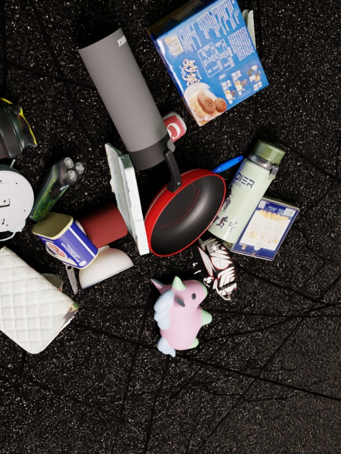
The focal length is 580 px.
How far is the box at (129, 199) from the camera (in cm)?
112.7
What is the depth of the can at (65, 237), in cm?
111.8
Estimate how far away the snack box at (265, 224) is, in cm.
137.1
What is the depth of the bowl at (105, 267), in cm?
121.0
